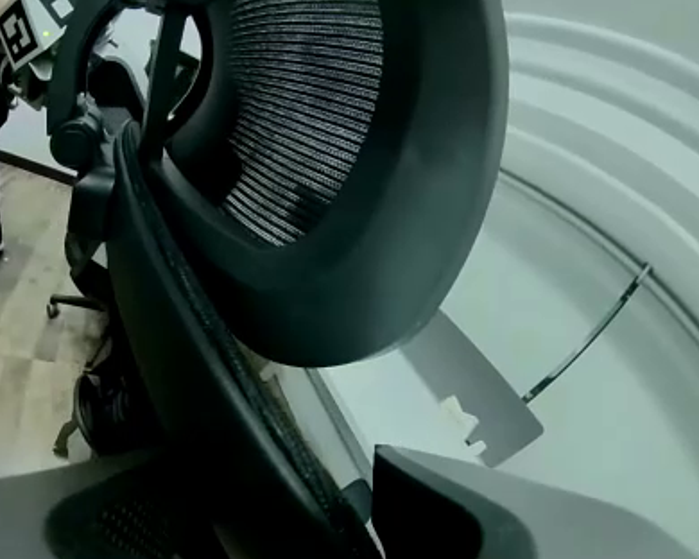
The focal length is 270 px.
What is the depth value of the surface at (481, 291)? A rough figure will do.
Approximately 128 centimeters.
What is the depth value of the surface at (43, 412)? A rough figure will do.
Approximately 47 centimeters.
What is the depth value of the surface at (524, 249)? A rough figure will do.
Approximately 122 centimeters.
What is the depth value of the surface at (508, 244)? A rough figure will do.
Approximately 127 centimeters.
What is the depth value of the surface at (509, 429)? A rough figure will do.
Approximately 79 centimeters.
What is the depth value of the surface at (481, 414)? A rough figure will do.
Approximately 86 centimeters.
